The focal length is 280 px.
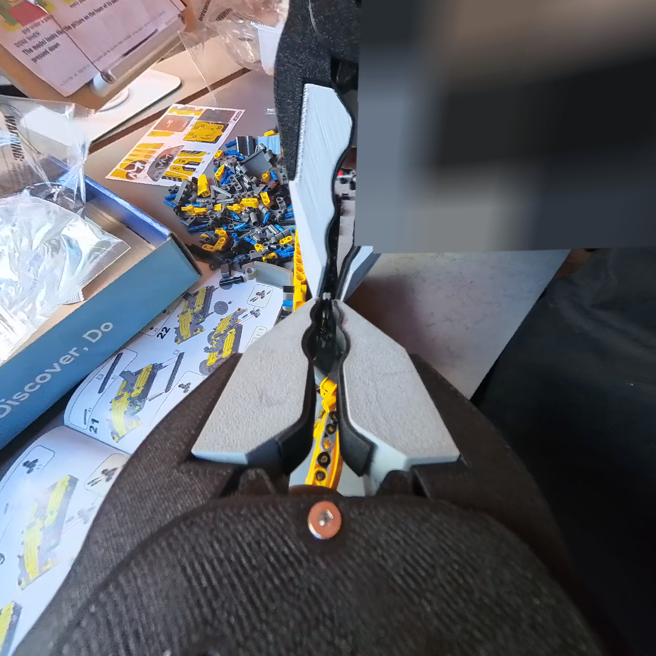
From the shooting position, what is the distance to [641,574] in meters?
0.118

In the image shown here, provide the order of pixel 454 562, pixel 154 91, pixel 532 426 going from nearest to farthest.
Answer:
1. pixel 454 562
2. pixel 532 426
3. pixel 154 91

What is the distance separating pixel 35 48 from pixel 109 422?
1.352 feet

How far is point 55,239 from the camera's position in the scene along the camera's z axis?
0.226 meters

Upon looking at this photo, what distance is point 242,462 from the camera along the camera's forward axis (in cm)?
6.3

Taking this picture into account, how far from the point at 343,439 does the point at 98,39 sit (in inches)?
21.79

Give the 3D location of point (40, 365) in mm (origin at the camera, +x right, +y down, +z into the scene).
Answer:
(-206, 27, 197)

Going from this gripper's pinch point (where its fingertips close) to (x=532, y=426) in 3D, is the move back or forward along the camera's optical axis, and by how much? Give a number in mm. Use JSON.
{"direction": "forward", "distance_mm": 27}

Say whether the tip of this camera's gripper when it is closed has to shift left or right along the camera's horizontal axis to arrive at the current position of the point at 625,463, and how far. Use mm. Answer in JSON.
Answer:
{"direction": "right", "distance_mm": 142}

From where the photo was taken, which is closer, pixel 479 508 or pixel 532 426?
pixel 479 508

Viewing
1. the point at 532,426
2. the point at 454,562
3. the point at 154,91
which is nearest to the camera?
the point at 454,562

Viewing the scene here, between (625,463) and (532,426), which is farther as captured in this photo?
(532,426)

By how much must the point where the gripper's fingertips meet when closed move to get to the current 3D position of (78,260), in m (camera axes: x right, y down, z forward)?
(-0.186, -0.035, 0.053)

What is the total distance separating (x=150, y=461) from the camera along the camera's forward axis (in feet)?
0.207

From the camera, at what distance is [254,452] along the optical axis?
2.55 inches

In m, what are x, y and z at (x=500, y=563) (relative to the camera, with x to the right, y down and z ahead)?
(0.028, 0.038, 0.045)

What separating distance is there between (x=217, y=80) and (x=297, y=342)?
0.610m

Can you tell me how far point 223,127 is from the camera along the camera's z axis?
41.4cm

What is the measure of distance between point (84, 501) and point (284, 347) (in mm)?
204

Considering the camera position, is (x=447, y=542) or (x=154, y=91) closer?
(x=447, y=542)

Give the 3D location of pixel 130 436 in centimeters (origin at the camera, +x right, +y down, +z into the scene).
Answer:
(-15.1, 8.3, 21.1)

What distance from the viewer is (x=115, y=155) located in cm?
39.4

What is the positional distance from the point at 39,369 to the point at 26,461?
66mm

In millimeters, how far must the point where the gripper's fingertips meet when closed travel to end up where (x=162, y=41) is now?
523

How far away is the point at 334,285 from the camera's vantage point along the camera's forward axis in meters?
0.162

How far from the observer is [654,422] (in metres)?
0.127
